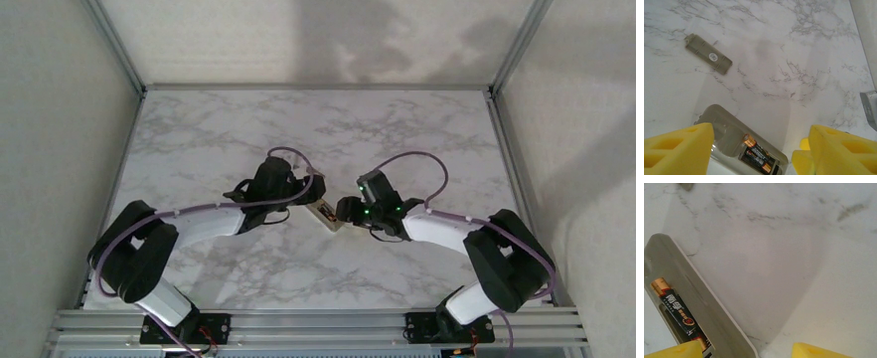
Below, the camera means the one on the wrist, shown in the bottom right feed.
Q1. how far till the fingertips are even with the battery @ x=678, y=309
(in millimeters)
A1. Roughly 30mm ahead of the tips.

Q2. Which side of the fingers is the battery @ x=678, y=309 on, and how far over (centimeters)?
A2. It comes to 4.6cm to the left.

